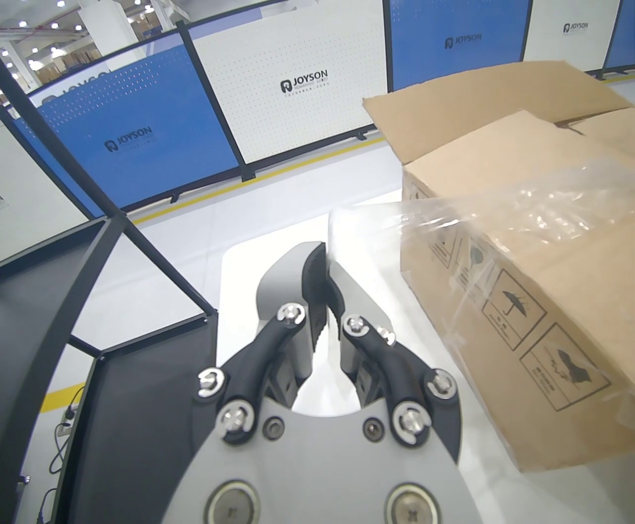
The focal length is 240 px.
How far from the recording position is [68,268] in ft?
1.210

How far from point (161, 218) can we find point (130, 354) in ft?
5.959

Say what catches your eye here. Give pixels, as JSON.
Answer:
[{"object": "clear plastic sheet", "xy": [520, 209]}]

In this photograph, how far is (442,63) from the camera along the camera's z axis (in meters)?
2.029

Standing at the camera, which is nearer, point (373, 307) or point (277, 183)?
point (373, 307)

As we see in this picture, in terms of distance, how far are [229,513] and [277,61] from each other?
2408 millimetres

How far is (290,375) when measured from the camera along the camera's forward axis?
0.291ft

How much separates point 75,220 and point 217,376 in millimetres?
3143

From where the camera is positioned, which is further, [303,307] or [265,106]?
[265,106]

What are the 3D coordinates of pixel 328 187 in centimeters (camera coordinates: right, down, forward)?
(4.5, -59.4, 188.0)

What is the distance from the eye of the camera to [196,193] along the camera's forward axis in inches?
89.79

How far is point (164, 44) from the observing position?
1569 millimetres

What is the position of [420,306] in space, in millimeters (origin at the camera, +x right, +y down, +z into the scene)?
(119, 54, 287)

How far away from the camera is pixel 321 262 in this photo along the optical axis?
0.400ft

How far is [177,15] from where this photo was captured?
1.617m

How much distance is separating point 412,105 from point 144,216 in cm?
265.5

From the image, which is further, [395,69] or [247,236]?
[395,69]

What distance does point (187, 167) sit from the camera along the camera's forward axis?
2.132m
